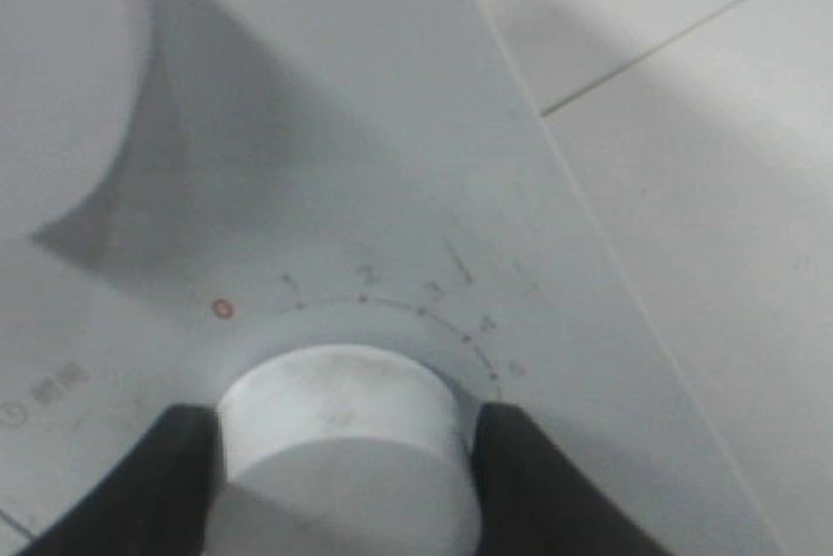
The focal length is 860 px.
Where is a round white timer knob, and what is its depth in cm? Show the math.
Pixel: (345, 511)
Edge pixels: (219, 484), (471, 484)
Apparent size = 471 - 219 = 252 px
True size ≈ 3.1 cm
Depth = focal length · true size / apparent size = 860 · 3.1 / 252 = 10.6 cm
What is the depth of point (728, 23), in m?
0.345
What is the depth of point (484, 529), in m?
0.110
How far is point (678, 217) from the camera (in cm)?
28.1
